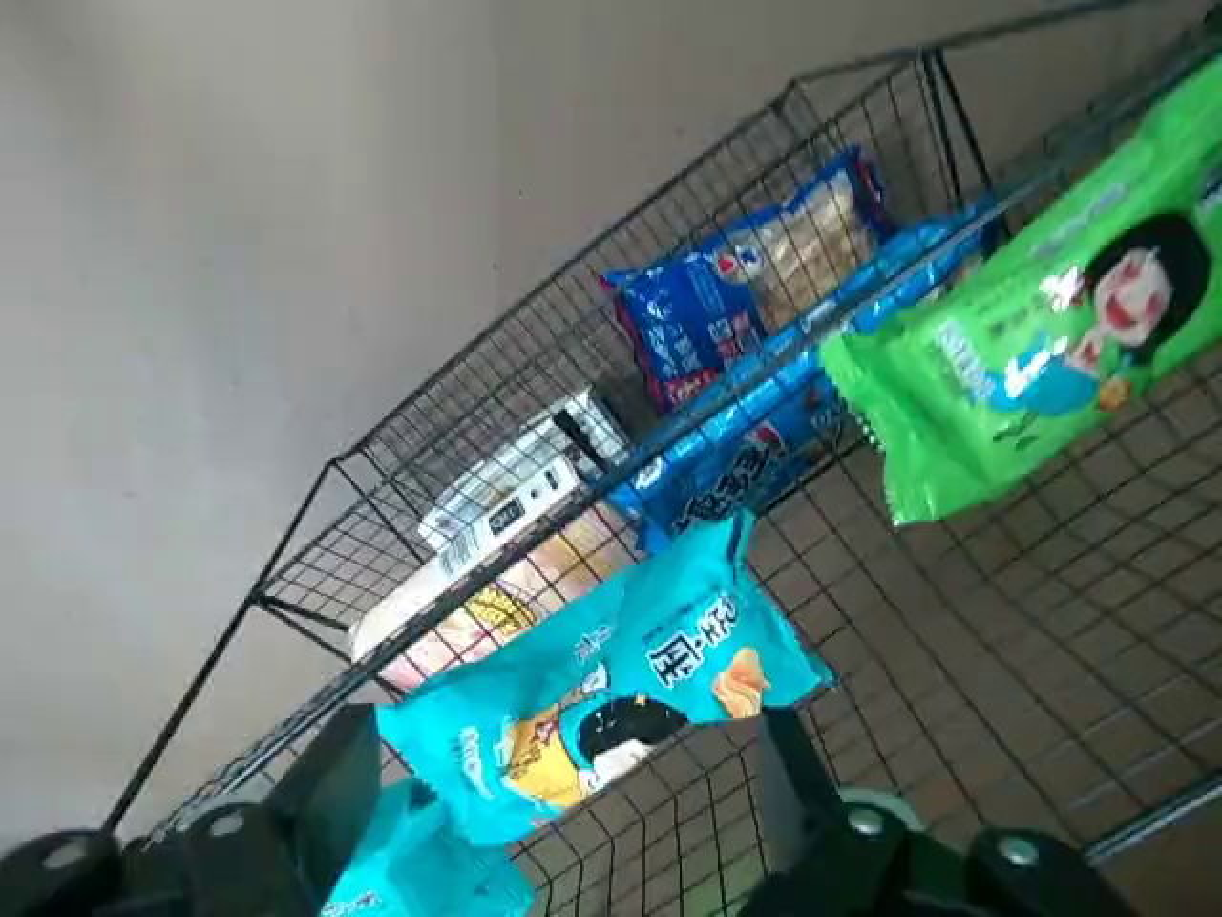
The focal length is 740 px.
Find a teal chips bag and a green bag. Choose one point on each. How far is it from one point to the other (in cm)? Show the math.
Teal chips bag: at (613, 698), depth ≈ 17.8 cm
Green bag: at (1043, 346), depth ≈ 16.1 cm
Gap across the image ≈ 12.5 cm
Depth gap = 17.8 - 16.1 = 1.7 cm
Distance = √(gap across the image² + depth gap²) = √(12.5² + 1.7²) = 12.6 cm
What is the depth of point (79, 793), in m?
0.66
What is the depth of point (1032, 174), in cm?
16.2
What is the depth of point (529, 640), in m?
0.22
